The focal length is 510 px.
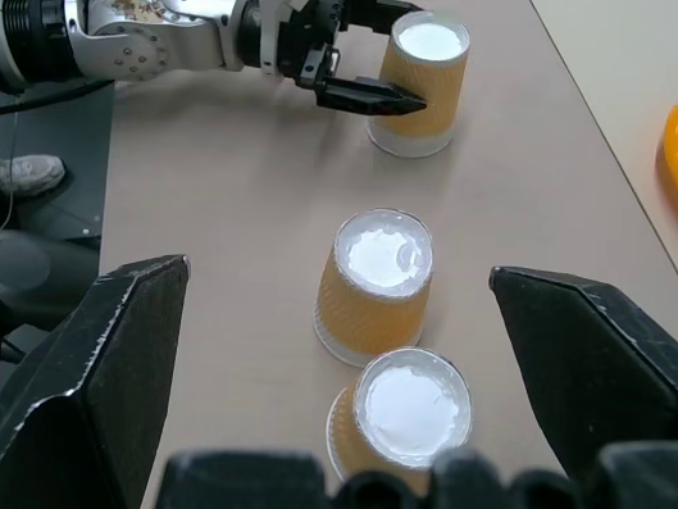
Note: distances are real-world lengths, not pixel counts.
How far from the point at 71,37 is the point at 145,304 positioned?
13.15 inches

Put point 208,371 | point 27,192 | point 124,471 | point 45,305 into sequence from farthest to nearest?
point 27,192 > point 45,305 > point 208,371 > point 124,471

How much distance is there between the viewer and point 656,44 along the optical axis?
47.4 centimetres

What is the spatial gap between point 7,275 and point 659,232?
20.82 inches

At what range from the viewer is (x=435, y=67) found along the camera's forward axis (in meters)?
0.33

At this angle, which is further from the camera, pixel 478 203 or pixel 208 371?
pixel 478 203

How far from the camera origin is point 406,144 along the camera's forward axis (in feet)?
1.25

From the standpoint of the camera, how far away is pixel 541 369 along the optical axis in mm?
89

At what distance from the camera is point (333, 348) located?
0.31m

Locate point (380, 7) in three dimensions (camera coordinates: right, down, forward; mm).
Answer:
(30, -182, 372)

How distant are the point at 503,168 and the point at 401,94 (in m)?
0.11

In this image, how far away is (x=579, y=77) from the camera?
0.45m

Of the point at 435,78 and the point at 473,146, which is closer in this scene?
the point at 435,78

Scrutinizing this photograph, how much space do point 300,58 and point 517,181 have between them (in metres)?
0.18

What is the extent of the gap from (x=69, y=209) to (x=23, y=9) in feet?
3.20

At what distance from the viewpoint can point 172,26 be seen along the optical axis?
0.33m

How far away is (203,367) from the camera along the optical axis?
0.986ft

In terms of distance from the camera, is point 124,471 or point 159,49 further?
point 159,49

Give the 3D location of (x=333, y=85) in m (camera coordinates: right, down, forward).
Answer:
(-0.004, -0.114, 0.340)

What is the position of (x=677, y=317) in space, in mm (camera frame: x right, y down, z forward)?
(219, 41, 343)

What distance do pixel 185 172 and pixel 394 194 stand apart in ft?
0.50

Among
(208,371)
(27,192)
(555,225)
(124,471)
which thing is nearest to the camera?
(124,471)

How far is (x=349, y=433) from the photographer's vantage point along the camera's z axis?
0.24 meters
